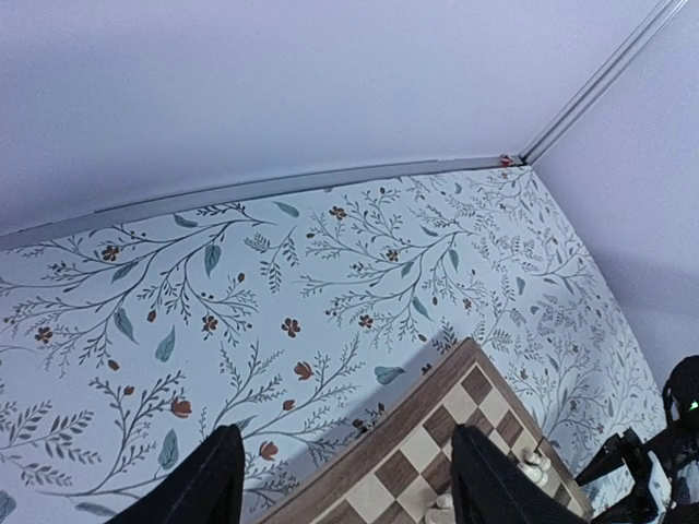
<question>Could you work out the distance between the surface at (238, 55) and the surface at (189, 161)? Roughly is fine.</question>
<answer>Roughly 12 cm in a straight line.</answer>
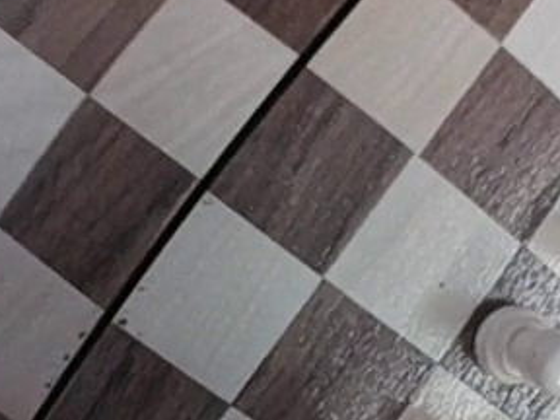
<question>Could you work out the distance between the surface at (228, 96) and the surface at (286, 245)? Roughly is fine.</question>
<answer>Roughly 3 cm in a straight line.</answer>
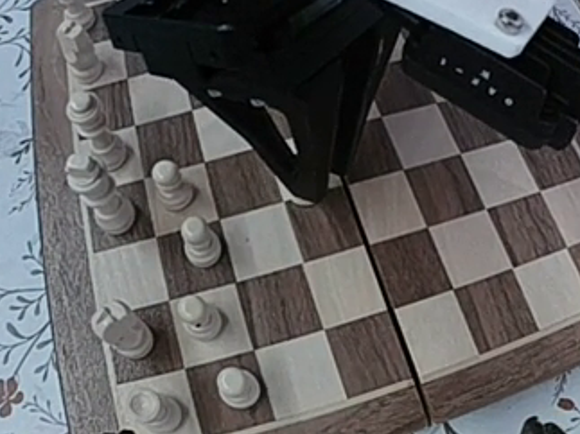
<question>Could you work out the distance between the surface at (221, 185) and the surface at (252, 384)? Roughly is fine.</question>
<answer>Roughly 9 cm in a straight line.</answer>
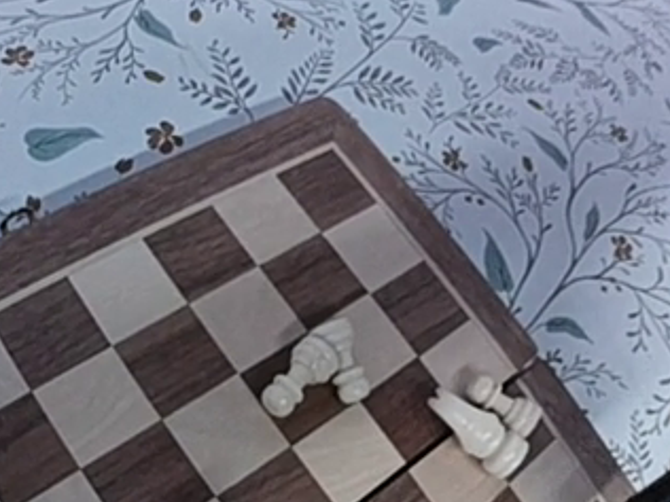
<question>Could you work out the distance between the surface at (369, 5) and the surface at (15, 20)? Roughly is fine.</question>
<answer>Roughly 19 cm in a straight line.</answer>
